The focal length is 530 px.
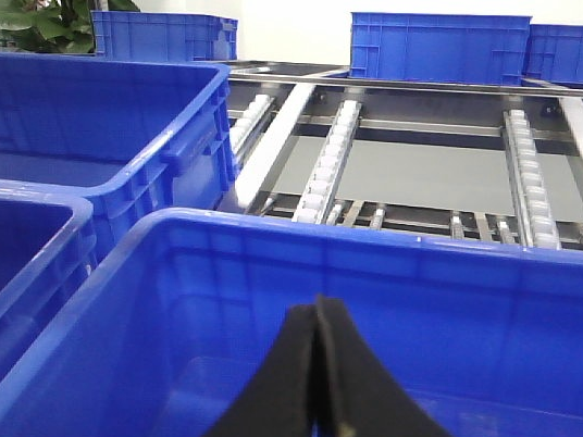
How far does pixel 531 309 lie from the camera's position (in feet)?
1.279

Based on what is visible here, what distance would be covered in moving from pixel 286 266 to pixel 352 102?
0.678 meters

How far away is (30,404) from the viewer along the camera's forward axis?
303 mm

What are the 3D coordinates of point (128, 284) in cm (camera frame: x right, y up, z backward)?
(-11.7, -4.7, -39.2)

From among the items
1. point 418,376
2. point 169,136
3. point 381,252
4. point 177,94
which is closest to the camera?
point 381,252

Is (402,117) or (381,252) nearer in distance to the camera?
(381,252)

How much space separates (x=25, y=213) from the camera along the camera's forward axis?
464 mm

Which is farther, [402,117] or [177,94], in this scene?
[402,117]

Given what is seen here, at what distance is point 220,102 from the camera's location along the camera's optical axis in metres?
0.674

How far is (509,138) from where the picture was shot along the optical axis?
2.968ft

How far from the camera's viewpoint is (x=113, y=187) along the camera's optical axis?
470 mm

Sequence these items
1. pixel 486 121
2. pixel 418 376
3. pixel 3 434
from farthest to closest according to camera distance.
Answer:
pixel 486 121 → pixel 418 376 → pixel 3 434

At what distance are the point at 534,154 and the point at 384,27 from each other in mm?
663

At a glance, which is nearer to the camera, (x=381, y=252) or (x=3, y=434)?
(x=3, y=434)

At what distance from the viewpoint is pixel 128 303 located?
395 mm

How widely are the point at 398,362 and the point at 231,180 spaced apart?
1.254 ft

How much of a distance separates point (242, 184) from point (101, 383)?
410 mm

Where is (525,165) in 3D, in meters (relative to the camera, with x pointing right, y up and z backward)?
(0.358, 0.081, -0.811)

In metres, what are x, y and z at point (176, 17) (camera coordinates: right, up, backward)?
(-0.379, 0.664, -1.766)

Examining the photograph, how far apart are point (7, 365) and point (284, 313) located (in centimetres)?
20.2

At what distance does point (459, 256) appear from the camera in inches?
14.85

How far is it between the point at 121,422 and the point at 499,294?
0.952 feet

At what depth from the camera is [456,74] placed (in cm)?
136.7
